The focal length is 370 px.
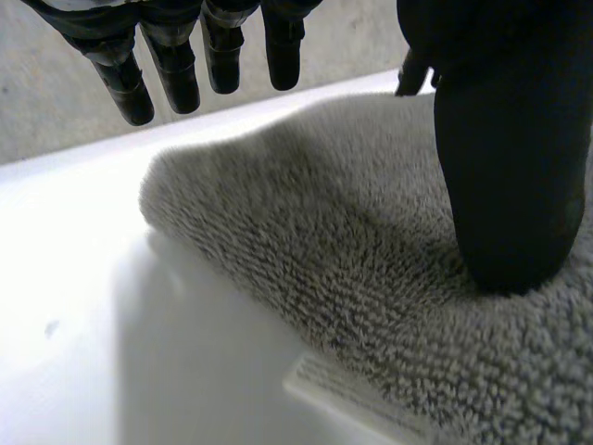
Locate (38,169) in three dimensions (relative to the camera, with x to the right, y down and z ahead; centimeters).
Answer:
(-37.5, -8.2, 52.2)

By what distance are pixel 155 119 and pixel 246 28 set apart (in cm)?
23.1

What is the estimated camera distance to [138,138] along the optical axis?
585 millimetres

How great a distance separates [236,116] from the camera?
2.086 feet

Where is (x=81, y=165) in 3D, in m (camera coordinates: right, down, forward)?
(-0.310, -0.086, 0.518)

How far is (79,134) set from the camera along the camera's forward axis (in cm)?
58.3

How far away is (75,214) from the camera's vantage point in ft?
1.391

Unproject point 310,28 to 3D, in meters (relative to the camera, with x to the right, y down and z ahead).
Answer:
(0.026, -0.385, 0.705)

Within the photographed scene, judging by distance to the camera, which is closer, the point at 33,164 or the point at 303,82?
the point at 33,164

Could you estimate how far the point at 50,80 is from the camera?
21.36 inches

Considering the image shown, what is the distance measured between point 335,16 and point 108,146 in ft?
1.633

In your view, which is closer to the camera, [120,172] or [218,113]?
[120,172]

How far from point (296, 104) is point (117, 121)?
1.013 feet

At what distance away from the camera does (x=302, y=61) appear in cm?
71.7

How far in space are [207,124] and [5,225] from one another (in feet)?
1.048

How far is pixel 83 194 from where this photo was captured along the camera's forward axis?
0.457m

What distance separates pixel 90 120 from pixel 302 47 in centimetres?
40.8

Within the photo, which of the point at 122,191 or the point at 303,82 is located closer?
the point at 122,191

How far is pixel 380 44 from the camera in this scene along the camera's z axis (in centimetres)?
78.8

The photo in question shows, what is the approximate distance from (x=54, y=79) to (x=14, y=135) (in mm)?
105

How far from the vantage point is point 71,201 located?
44.6 centimetres
